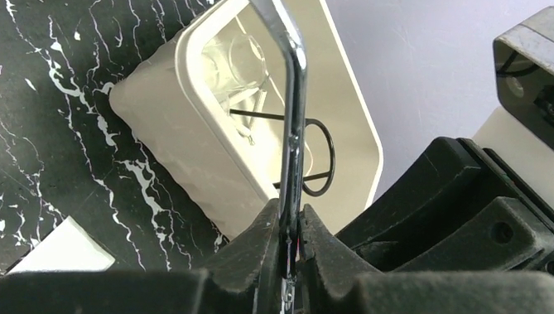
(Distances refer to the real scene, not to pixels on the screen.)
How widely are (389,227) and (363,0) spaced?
540 mm

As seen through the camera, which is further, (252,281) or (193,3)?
(193,3)

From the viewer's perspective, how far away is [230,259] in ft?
0.28

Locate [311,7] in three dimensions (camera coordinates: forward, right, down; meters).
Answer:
(0.372, 0.037, -0.155)

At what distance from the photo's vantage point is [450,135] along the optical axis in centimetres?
59.7

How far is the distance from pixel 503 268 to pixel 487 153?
0.06 meters

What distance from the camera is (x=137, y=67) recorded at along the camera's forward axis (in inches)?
13.19

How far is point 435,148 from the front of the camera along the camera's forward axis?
6.01 inches

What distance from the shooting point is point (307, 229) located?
10.9 cm

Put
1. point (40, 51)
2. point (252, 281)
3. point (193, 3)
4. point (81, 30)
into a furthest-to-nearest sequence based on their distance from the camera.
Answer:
point (193, 3) > point (81, 30) > point (40, 51) > point (252, 281)

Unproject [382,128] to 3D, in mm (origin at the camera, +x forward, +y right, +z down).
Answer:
(659, 197, -52)

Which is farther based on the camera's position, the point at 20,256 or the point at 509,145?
the point at 20,256

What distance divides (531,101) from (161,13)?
1.186 feet

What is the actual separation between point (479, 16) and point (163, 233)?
1.728ft

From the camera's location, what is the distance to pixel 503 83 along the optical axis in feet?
0.47

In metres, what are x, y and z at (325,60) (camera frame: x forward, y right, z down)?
(0.410, 0.056, -0.111)

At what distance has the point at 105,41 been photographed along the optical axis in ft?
1.10

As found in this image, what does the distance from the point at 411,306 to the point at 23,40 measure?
342 mm

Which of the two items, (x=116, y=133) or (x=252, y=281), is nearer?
(x=252, y=281)

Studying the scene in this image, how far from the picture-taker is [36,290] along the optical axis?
0.111ft

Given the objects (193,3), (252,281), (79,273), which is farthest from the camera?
(193,3)

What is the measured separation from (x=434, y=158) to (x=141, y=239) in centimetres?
29.3

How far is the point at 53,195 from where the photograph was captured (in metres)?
0.29
